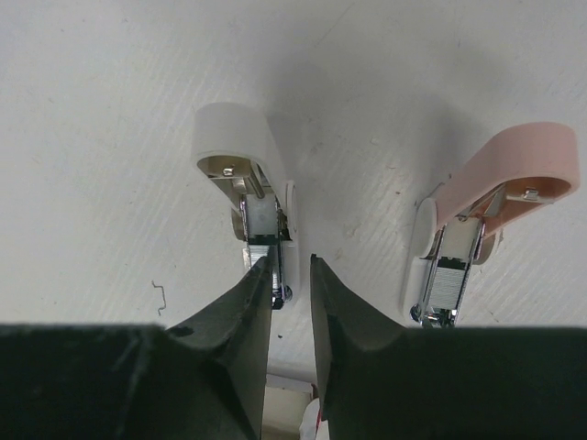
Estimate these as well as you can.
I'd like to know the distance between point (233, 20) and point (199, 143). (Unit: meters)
0.088m
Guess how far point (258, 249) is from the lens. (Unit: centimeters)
15.8cm
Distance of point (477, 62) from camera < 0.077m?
No
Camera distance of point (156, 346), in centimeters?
3.4cm
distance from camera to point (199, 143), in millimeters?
98mm
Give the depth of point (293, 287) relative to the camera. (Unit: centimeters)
17.5cm
